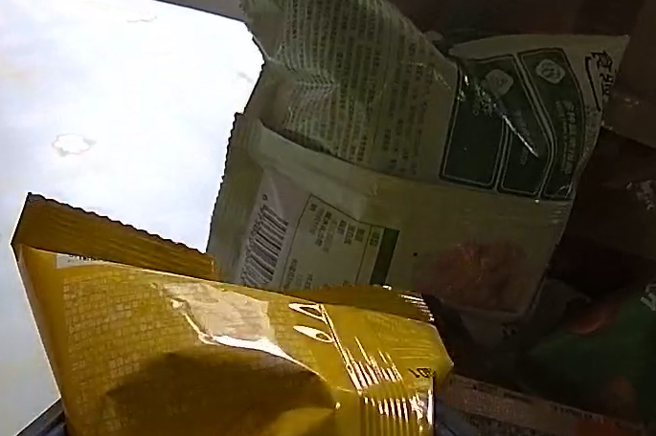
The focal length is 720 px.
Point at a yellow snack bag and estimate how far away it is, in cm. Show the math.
Pixel: (249, 433)
Endpoints: (64, 407), (431, 401)
Size in the image = √((431 − 64)² + (407 − 401)²) = 367 px
Real size ≈ 6.4 cm
Distance from the camera = focal length × real size ÷ size in the image = 720 × 6.4 ÷ 367 = 12.6 cm
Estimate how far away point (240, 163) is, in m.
0.261
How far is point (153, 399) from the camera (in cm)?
11.6
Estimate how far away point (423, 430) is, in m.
0.119
